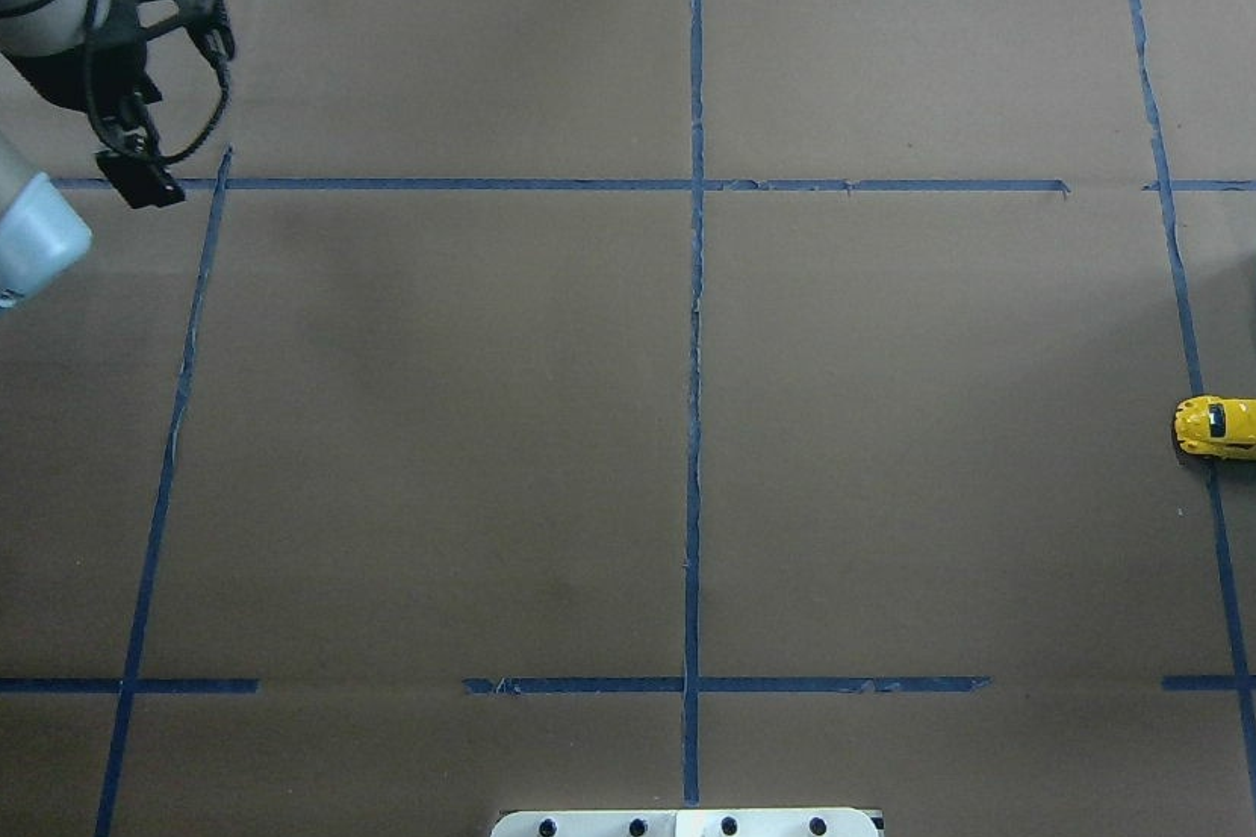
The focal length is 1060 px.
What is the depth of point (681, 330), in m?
0.85
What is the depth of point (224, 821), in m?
0.72
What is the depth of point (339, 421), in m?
0.82
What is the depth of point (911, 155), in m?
0.91
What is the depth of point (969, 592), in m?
0.78
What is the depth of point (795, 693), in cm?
75.6
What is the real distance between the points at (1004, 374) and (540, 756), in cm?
44.9
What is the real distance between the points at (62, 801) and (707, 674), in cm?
44.9
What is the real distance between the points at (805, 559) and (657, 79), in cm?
43.3
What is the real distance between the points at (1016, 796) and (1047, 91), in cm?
57.4
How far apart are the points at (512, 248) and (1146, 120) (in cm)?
56.1
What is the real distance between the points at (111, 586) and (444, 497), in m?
0.25
